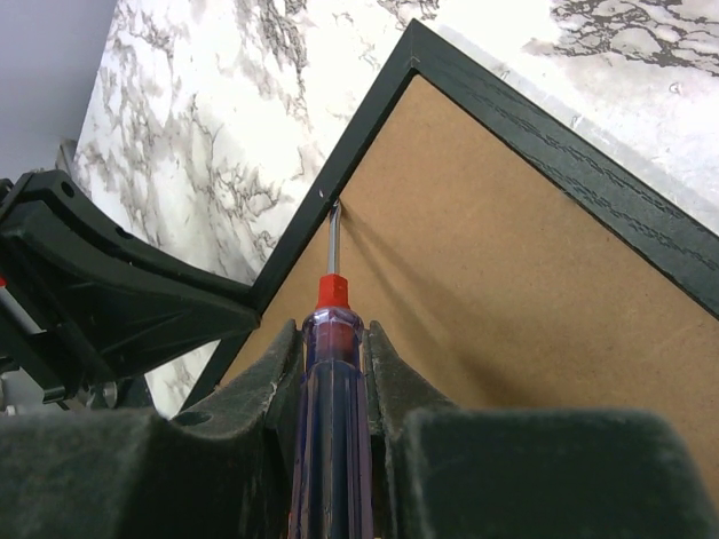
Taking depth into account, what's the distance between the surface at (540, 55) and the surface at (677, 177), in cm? It comes to 6.6 cm.
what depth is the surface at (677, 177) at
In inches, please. It's 5.2 in away.
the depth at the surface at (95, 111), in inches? Close to 20.5 in.
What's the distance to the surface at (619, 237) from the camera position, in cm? The camera is 13.4 cm from the surface at (619, 237).
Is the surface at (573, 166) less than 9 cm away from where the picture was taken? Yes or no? no
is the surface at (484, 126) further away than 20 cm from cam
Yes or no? no
